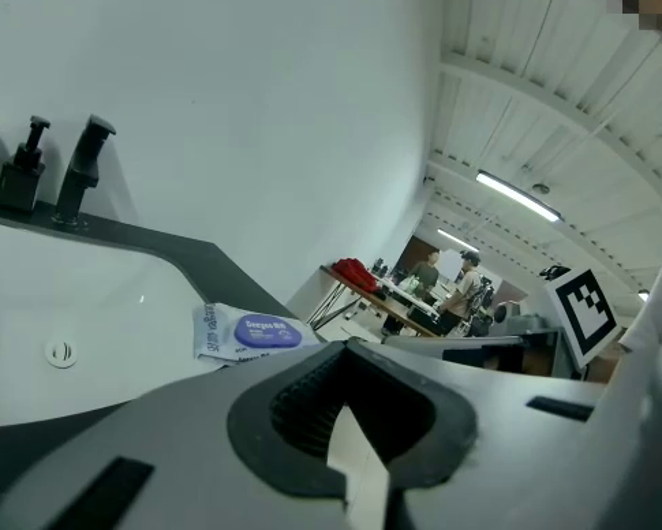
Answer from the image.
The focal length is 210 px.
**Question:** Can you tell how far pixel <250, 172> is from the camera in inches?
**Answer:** 22.1 inches

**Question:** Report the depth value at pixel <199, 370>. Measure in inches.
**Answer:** 7.9 inches

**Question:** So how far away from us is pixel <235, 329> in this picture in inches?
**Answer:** 10.9 inches

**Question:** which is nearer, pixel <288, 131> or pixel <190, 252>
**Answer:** Pixel <190, 252>

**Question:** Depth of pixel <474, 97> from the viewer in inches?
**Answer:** 56.1 inches

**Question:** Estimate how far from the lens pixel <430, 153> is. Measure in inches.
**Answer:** 109.2 inches

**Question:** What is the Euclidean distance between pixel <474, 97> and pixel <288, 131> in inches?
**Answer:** 86.9 inches

